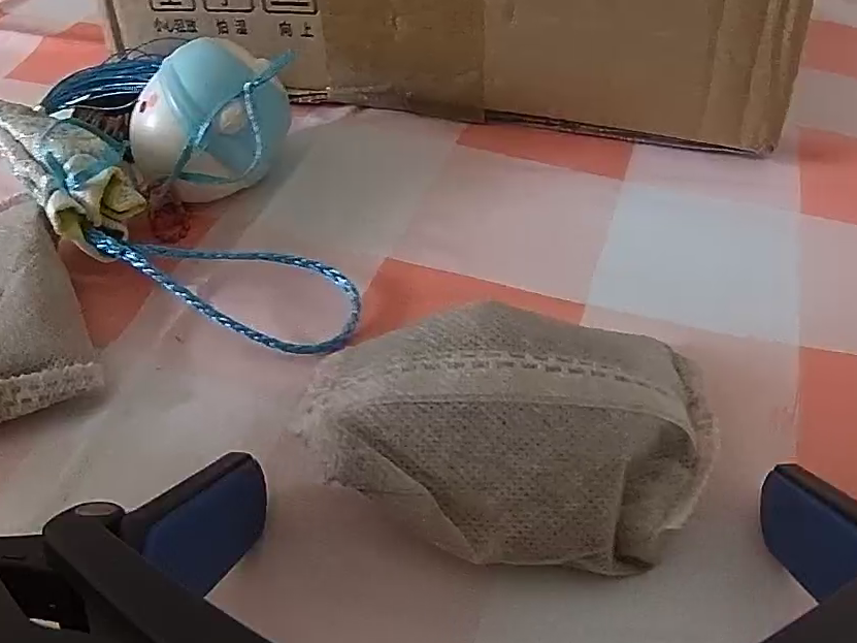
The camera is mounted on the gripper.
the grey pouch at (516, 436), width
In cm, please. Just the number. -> 5.0
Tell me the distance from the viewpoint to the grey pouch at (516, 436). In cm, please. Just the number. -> 13.6
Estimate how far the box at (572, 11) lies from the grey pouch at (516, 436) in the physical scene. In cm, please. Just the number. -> 13.8
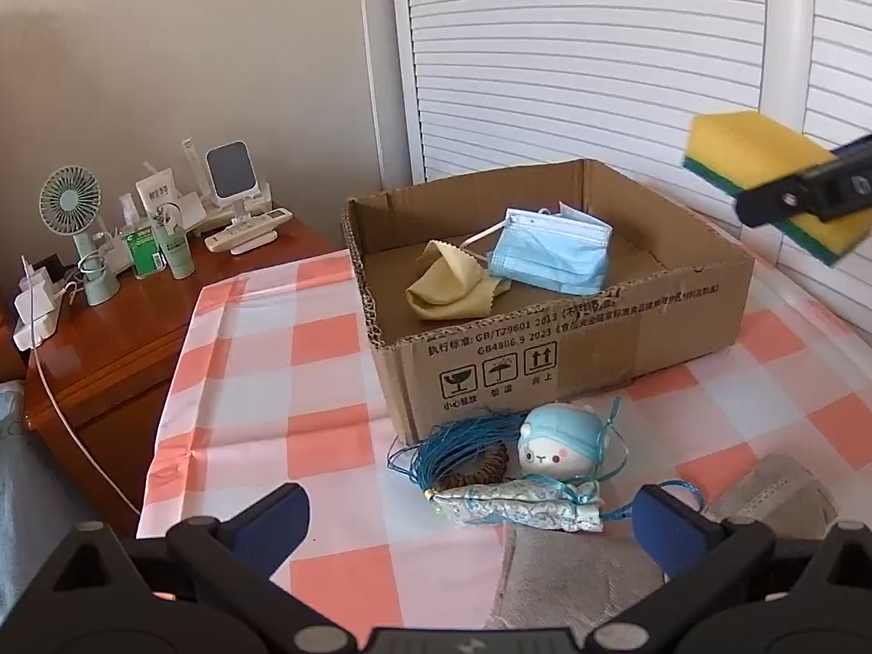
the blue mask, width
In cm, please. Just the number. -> 5.8
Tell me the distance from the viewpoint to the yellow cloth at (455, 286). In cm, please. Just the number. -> 37.1
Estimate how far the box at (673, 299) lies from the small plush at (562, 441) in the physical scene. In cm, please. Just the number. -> 12.0
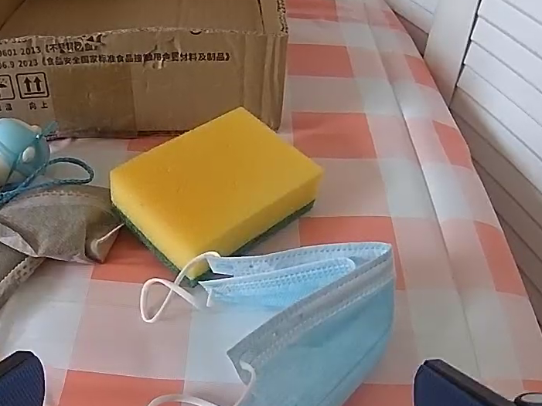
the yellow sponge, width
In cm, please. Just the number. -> 10.2
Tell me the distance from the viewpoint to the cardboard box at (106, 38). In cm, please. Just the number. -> 33.3
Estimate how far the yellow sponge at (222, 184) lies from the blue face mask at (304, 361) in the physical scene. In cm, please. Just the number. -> 11.3
